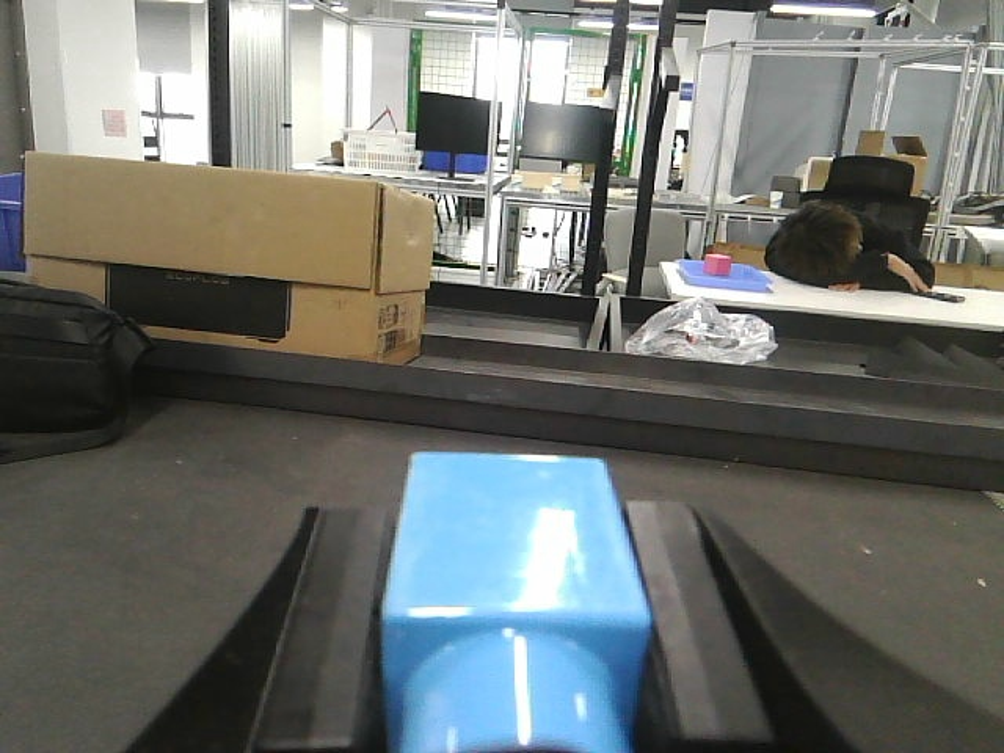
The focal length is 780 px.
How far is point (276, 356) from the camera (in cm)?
93.5
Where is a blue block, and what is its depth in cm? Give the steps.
Location: (518, 582)
Endpoints: (381, 602), (650, 602)
Size in the image = 650 - 381 = 269 px
True size ≈ 2.9 cm
Distance = focal length * true size / size in the image = 780 * 2.9 / 269 = 8.4 cm
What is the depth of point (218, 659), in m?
0.082
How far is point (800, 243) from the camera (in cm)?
212.6
